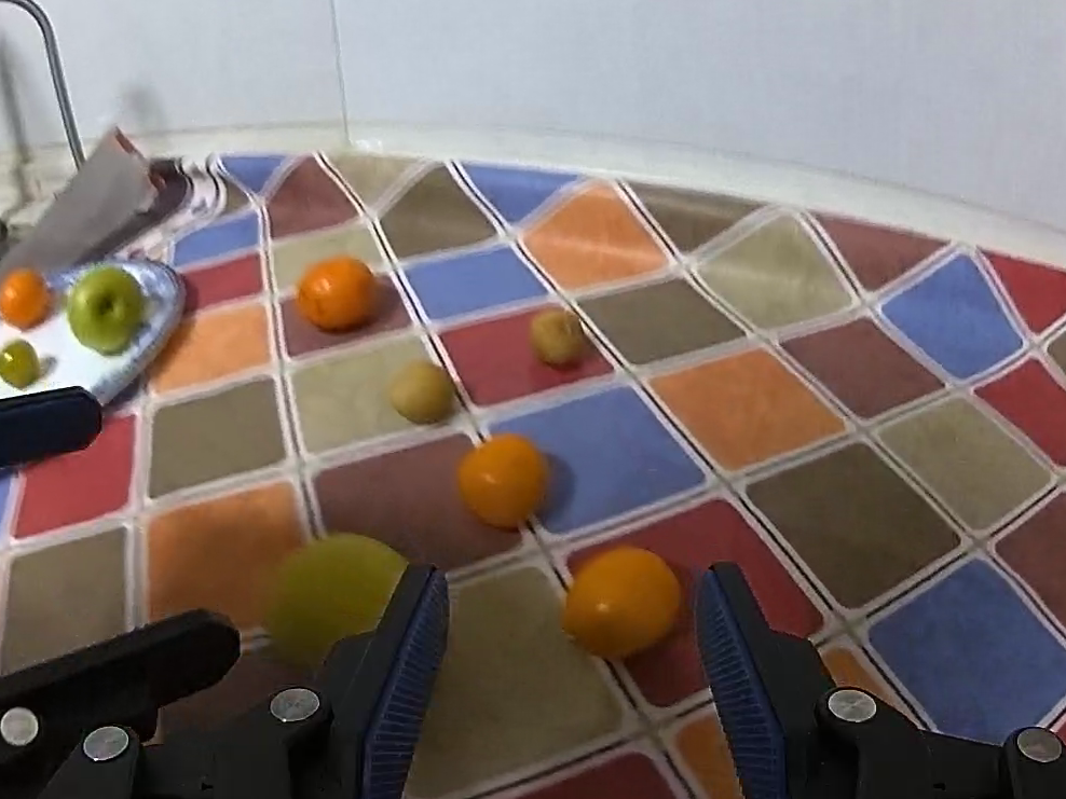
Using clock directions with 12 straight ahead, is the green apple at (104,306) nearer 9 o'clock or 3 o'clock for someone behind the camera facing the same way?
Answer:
9 o'clock
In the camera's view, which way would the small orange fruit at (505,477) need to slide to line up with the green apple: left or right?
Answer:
Left
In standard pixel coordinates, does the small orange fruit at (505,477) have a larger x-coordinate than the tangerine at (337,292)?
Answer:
Yes
